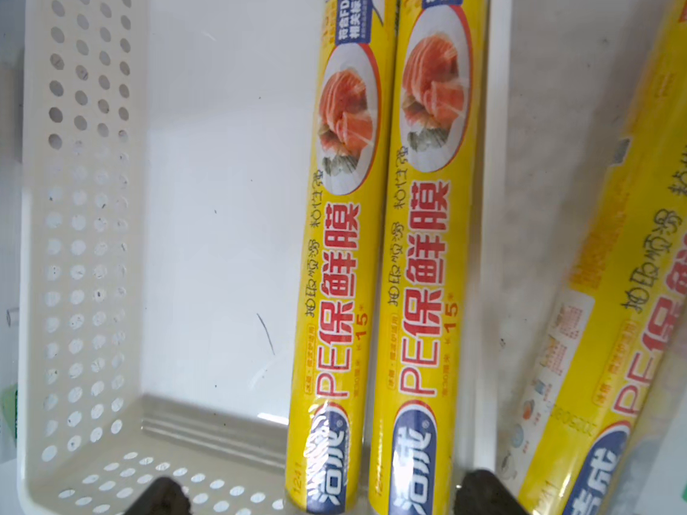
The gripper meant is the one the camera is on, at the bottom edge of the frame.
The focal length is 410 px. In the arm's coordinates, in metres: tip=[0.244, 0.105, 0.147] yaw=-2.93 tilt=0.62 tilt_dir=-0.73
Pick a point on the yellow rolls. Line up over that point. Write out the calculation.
Yellow rolls: pixel (394, 229)
Where the gripper would land: (394, 397)
Offset right in the picture ≈ 0.000 m
Offset up in the picture ≈ 0.073 m
Picture right, in the arm's axes = (cos(yaw), sin(yaw)) = (cos(-2.93), sin(-2.93)) = (-0.978, -0.210)
Picture up, in the arm's axes = (-sin(yaw), cos(yaw)) = (0.210, -0.978)
Move = offset right × picture right + offset up × picture up = 0.000 × (-0.978, -0.210) + 0.073 × (0.210, -0.978) = (0.015, -0.071) m
Goal = tip + move = (0.244, 0.105) + (0.015, -0.071) = (0.259, 0.034) m
Length of the move = √(0.015² + (-0.071)²) = 0.073 m
Lined up already (within 0.02 m)? 0.073 ≥ 0.02, so no
